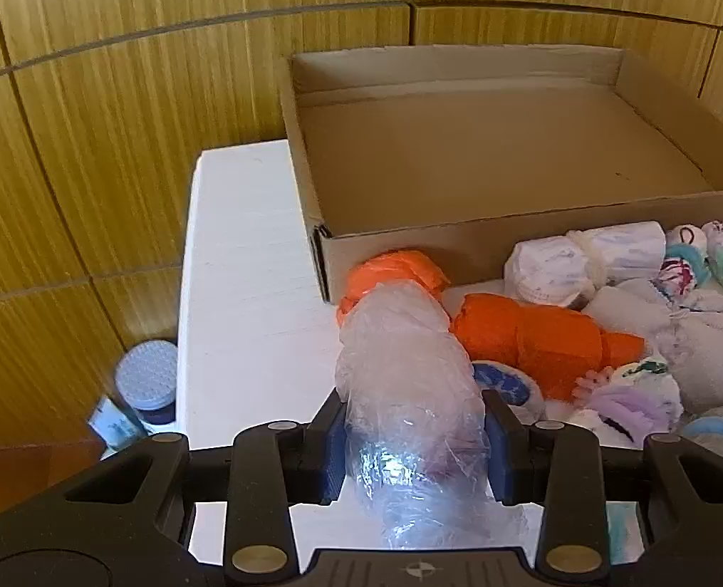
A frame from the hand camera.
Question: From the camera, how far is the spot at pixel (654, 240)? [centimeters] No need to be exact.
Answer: I'd estimate 24 centimeters.

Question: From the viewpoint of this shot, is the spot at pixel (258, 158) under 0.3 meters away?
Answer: Nope.

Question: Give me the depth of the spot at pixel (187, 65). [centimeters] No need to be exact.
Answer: About 38 centimeters.

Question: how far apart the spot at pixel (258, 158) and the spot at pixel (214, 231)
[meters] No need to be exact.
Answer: They're about 0.08 meters apart.

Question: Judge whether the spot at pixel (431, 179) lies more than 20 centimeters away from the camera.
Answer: Yep.

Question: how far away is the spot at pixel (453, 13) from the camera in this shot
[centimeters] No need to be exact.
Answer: The depth is 39 centimeters.

